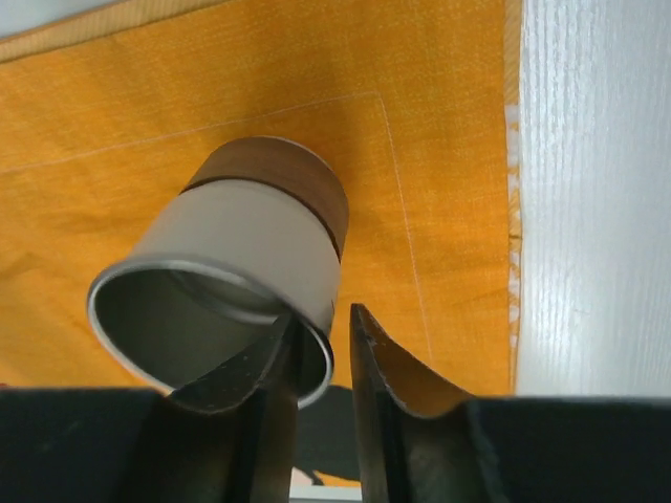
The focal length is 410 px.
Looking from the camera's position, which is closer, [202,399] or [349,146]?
[202,399]

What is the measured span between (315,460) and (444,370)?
18.1 cm

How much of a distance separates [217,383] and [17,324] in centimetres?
31.3

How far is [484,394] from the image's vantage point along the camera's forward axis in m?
0.273

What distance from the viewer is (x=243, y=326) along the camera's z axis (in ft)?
0.560

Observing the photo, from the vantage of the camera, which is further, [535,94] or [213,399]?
[535,94]

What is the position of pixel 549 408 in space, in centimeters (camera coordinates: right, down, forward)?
(1.8, 1.3, 3.4)

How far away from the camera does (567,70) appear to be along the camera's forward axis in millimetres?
148

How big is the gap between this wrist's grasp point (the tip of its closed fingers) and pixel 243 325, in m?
0.042

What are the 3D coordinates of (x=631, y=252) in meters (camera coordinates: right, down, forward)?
(0.140, -0.001, 0.192)

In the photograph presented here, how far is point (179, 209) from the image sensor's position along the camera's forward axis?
0.437 feet

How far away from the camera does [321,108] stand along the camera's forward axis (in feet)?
0.553

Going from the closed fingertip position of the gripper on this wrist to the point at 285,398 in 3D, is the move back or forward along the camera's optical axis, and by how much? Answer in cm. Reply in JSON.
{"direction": "back", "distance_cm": 4.3}

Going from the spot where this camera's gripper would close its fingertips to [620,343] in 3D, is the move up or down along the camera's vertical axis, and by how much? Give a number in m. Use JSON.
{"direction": "down", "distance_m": 0.030}

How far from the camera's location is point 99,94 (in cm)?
18.0

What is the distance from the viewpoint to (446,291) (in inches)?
8.68

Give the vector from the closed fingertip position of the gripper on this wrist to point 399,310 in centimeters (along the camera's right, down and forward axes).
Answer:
(4.1, 1.2, 8.6)

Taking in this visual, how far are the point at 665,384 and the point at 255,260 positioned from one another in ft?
0.877

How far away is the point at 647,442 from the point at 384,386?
0.050 m

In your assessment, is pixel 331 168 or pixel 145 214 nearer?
pixel 331 168

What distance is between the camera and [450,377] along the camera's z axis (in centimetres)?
26.8

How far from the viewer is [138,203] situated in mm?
215

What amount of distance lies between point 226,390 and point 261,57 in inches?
5.24

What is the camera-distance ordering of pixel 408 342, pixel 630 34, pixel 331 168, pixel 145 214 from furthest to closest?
pixel 408 342
pixel 145 214
pixel 331 168
pixel 630 34

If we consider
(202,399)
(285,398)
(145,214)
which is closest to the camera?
(202,399)

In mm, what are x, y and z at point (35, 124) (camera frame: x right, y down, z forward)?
(-143, -62, 194)

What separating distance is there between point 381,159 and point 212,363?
110mm
